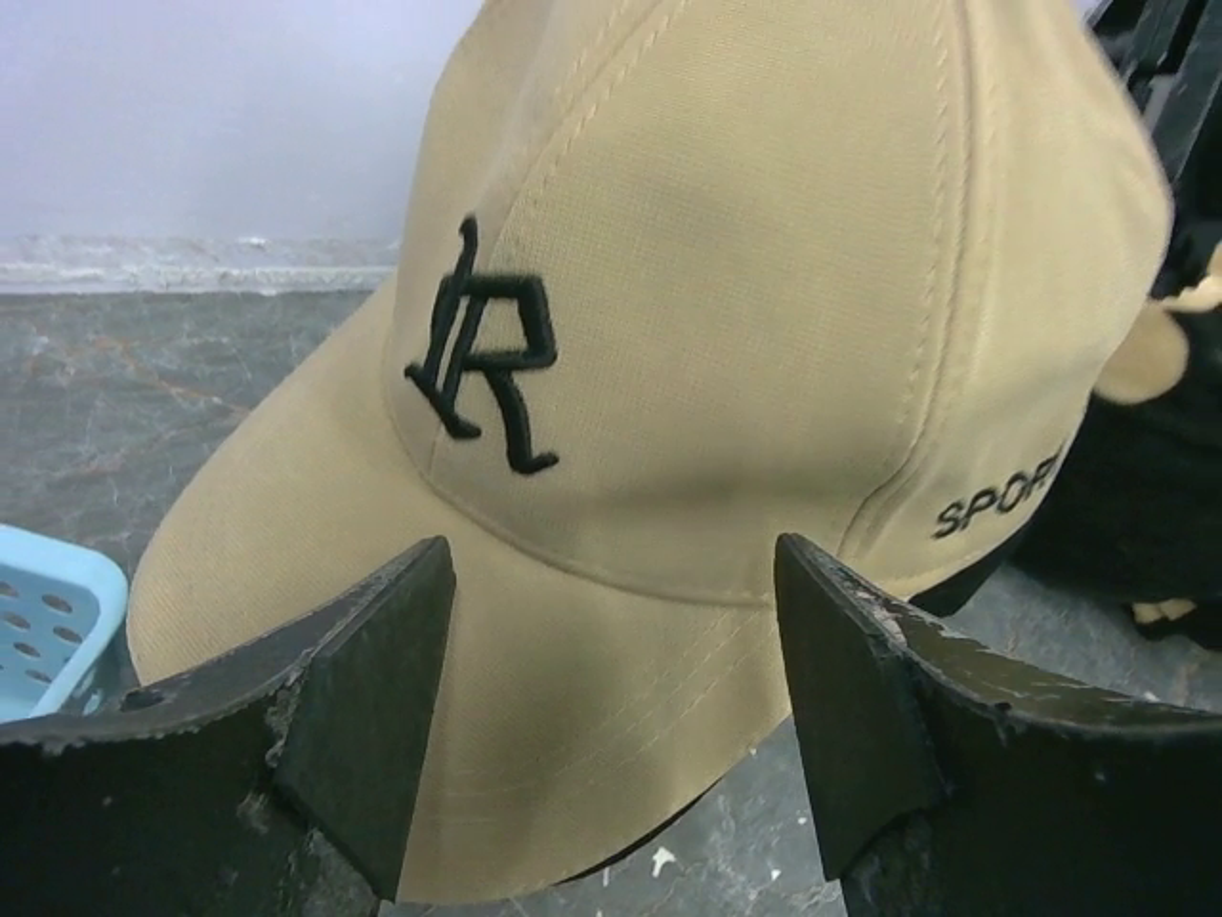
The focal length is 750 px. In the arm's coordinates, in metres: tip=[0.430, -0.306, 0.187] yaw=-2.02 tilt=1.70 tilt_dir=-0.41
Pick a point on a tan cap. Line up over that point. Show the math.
Tan cap: at (757, 272)
Where the gripper would land: (610, 553)
Error right in the image ≈ 0.006 m
Error up in the image ≈ 0.012 m
Image right, in the arm's axes = (cos(yaw), sin(yaw)) = (cos(-2.02), sin(-2.02)) = (-0.434, -0.901)
Image up, in the arm's axes = (-sin(yaw), cos(yaw)) = (0.901, -0.434)
Move = error right × image right + error up × image up = 0.006 × (-0.434, -0.901) + 0.012 × (0.901, -0.434) = (0.008, -0.011) m
Goal = tip + move = (0.430, -0.306) + (0.008, -0.011) = (0.438, -0.317) m
Distance to move = √(0.008² + (-0.011)²) = 0.014 m
Lined up to begin with (within 0.02 m)? 0.014 < 0.02, so yes
